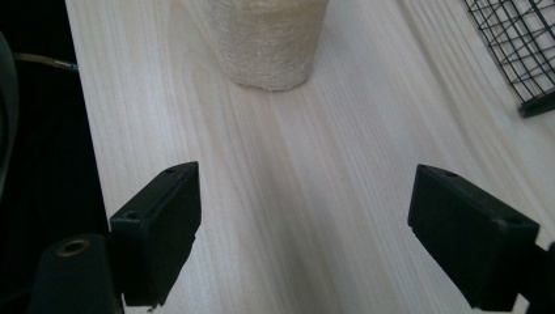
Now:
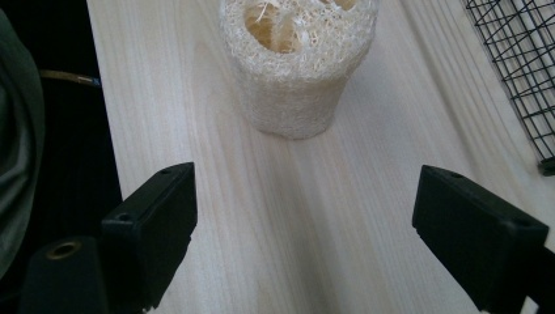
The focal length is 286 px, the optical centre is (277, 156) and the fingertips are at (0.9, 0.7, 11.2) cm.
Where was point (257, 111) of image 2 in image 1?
[232, 55]
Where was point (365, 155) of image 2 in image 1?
[347, 106]
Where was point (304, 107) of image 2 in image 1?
[279, 43]
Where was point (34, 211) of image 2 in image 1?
[4, 204]
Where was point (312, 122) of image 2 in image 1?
[290, 68]
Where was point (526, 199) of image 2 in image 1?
[509, 142]
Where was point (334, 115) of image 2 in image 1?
[312, 65]
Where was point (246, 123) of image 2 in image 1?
[224, 77]
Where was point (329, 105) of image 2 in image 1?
[306, 48]
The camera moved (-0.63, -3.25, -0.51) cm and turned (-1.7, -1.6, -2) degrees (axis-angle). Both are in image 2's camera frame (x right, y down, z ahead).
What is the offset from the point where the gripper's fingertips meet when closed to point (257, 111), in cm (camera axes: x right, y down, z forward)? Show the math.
In image 1: (232, 55)
Lens distortion: small
Corrected for the turn = (232, 55) rotated by (1.7, 1.6, 2) degrees = (243, 44)
Shift in y = 44 - 111 = -67 px
Pixels from centre = 44 - 156 = -112 px
Depth = (focal length · move down - pixels from centre · move ahead) / shift = (286 · (-3.25) - (-112) · (-0.51)) / (-67) = (-929.5 - 57.12) / (-67) = -986.62 / (-67) = 14.7 cm
Right of the camera = (x - centre x) · depth / focal length = (257 - 277) · 14.7 / 286 = -1.0 cm
Down from the camera = (y - centre y) · depth / focal length = (111 - 156) · 14.7 / 286 = -2.3 cm
Offset = (right, down, depth) - fingertips = (-1.0, -2.3, 14.7) - (0.9, 0.7, 11.2) = (-1.9, -3.0, 3.5) cm
Between the fingers? no
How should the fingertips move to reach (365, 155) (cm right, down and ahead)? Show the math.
In image 1: (347, 106)
Lens distortion: small
Corrected for the turn = (347, 106) rotated by (1.7, 1.6, 2) degrees = (358, 99)
Shift in y = 99 - 155 = -56 px
Pixels from centre = 99 - 156 = -57 px
Depth = (focal length · move down - pixels from centre · move ahead) / shift = (286 · (-3.25) - (-57) · (-0.51)) / (-56) = (-929.5 - 29.07) / (-56) = -958.57 / (-56) = 17.1 cm
Right of the camera = (x - centre x) · depth / focal length = (365 - 277) · 17.1 / 286 = 5.3 cm
Down from the camera = (y - centre y) · depth / focal length = (155 - 156) · 17.1 / 286 = -0.1 cm
Offset = (right, down, depth) - fingertips = (5.3, -0.1, 17.1) - (0.9, 0.7, 11.2) = (4.4, -0.8, 5.9) cm
Between the fingers? no
